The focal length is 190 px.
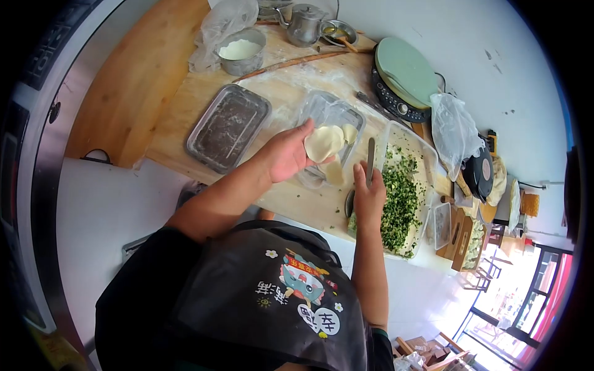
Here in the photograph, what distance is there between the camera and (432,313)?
1734 mm

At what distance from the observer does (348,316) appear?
0.22 meters

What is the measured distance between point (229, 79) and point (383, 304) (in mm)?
734

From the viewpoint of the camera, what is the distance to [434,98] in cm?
50.3

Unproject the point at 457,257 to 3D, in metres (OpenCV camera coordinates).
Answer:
(0.603, 0.255, 0.481)

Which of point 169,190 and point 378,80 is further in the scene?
point 169,190

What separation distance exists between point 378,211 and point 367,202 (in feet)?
0.10

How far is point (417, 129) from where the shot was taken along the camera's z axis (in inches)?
23.61

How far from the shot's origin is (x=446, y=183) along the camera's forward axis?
62.6 cm

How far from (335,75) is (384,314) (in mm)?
699

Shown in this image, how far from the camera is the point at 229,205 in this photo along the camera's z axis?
1.016 feet

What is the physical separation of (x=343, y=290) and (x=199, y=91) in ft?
2.14

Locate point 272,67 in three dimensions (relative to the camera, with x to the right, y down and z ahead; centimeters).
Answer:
(-7.3, -38.5, 52.6)

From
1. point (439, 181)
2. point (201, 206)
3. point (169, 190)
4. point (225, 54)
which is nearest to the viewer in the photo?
point (201, 206)

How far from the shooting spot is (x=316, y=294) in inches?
9.28

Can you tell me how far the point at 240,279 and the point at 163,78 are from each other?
1.925 feet

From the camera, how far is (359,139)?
0.56m

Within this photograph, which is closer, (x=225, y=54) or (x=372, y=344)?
(x=372, y=344)

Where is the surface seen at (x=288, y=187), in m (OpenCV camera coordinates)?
(-0.023, 0.006, 0.542)

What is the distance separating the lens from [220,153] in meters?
0.51

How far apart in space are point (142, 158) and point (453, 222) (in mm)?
1137

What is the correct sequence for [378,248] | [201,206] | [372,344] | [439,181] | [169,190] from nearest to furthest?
[372,344] → [201,206] → [378,248] → [439,181] → [169,190]
